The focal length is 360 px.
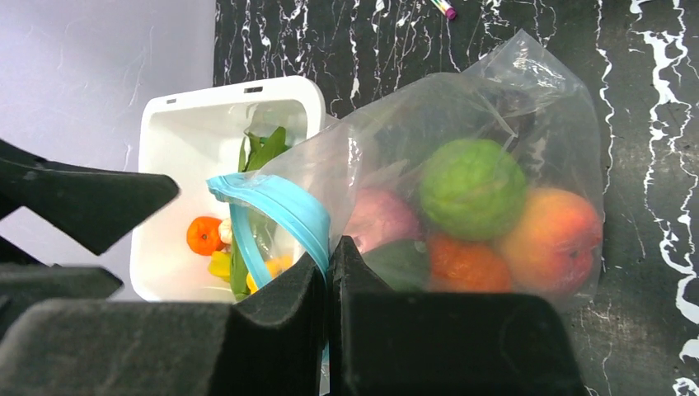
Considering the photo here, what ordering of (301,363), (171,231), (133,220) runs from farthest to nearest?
1. (171,231)
2. (133,220)
3. (301,363)

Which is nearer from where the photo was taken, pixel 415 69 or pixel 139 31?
pixel 415 69

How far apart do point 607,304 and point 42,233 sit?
74.9 cm

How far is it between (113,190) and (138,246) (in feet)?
1.45

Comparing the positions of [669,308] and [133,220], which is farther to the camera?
[669,308]

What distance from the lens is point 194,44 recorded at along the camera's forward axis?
2.396ft

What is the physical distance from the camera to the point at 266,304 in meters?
0.08

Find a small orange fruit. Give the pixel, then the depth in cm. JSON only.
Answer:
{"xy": [201, 235], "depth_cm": 62.7}

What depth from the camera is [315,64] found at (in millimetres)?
537

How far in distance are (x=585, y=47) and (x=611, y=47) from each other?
1.9 cm

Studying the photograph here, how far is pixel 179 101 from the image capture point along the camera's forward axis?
19.64 inches

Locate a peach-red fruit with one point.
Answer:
(551, 238)

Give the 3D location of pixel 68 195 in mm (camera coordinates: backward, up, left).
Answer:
(-211, 3, 168)

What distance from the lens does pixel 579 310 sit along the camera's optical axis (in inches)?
12.18

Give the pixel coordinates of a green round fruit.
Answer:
(471, 189)

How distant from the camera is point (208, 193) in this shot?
669 millimetres

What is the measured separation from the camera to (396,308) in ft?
0.12

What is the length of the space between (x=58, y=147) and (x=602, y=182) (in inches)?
29.11

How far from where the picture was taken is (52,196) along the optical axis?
21.0 cm

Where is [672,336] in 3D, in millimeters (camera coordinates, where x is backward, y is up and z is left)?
(-271, -103, -247)
